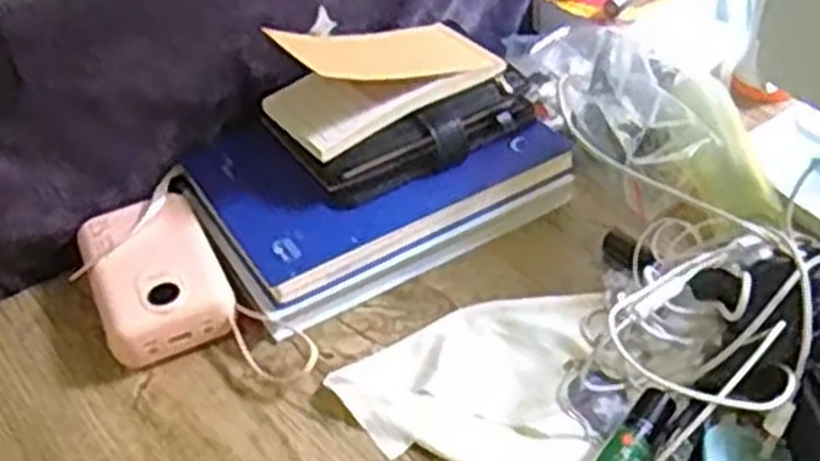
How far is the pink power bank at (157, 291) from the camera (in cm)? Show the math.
Endpoints: (130, 204), (180, 355)
Real size ≈ 9.2 cm
Size in the image = √((180 - 130)² + (355 - 204)²) = 159 px
Focal length ≈ 980 px
Depth = focal length × real size / size in the image = 980 × 9.2 / 159 = 56.7 cm
